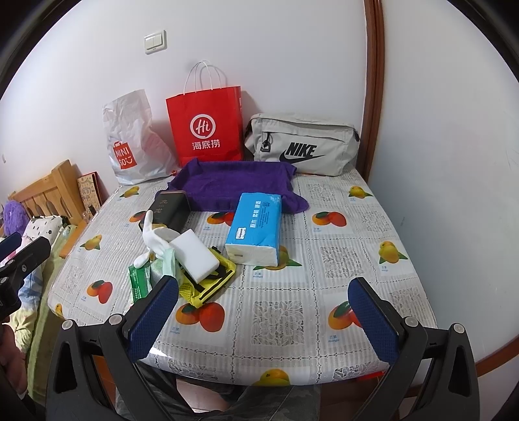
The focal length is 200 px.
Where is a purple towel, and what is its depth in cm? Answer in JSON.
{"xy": [213, 186], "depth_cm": 56.9}
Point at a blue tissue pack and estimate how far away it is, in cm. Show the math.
Location: (253, 239)
Opposite edges: (231, 227), (279, 230)
Span in pixels = √((279 - 231)² + (230 - 227)²) = 48 px
Real span ≈ 8.8 cm
Depth = focal length · real span / span in pixels = 200 · 8.8 / 48 = 36.7 cm
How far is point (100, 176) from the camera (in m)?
0.75
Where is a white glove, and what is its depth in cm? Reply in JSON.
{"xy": [157, 239], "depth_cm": 29.9}
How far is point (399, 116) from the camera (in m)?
0.48
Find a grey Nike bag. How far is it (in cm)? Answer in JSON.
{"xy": [316, 145], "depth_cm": 56.9}
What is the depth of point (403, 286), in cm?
30.0
